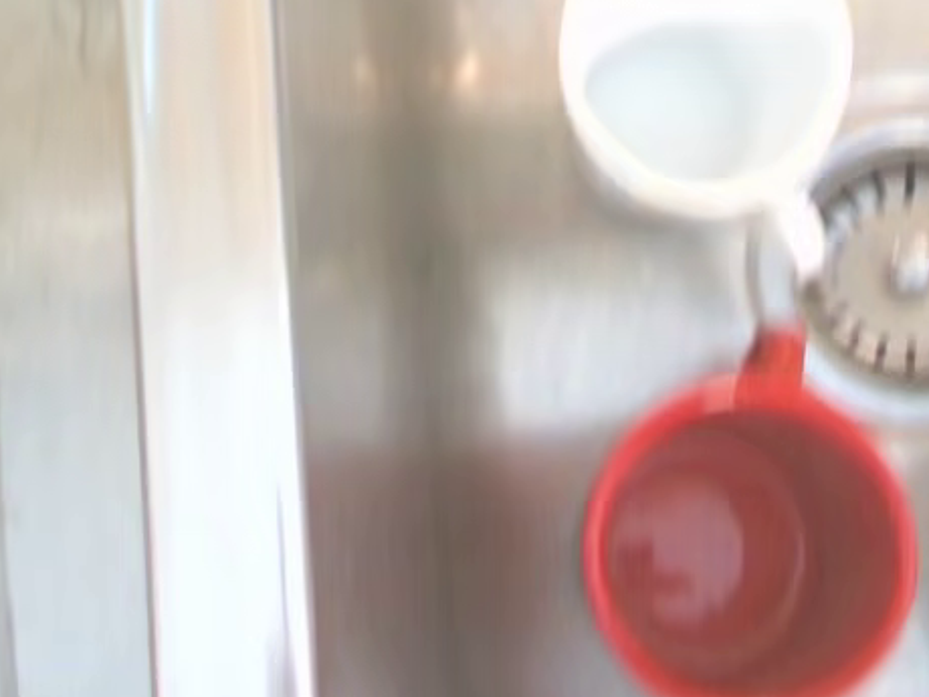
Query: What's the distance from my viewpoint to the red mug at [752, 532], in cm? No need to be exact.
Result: It's 43 cm away.
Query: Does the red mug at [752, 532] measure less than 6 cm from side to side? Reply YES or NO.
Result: NO.
